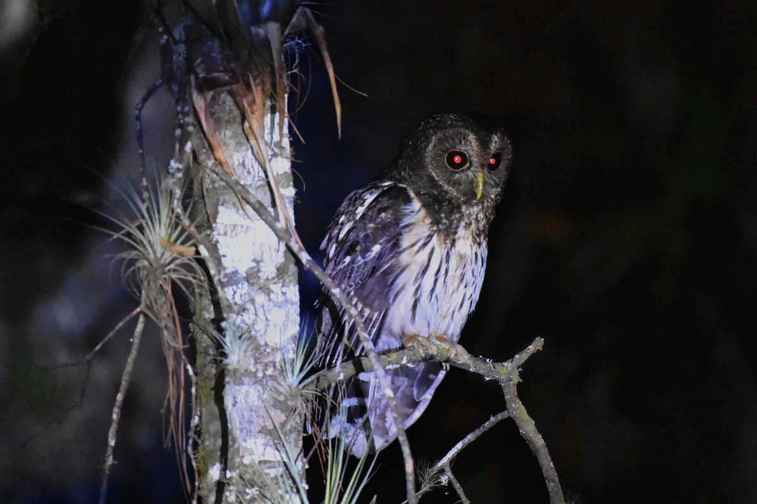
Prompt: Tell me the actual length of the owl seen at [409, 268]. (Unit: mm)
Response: 320

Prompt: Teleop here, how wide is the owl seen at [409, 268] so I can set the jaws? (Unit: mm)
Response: 147

